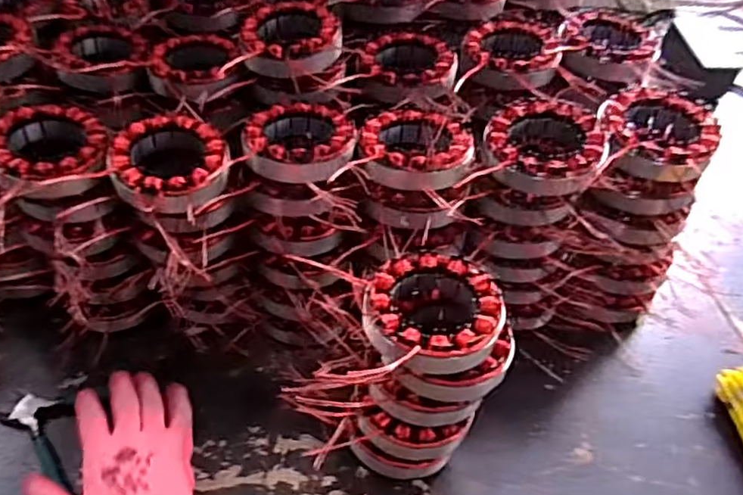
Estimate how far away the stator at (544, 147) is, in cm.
45.6
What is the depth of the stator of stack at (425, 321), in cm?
38.7
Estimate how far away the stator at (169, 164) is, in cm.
44.5
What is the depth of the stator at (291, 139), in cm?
45.7
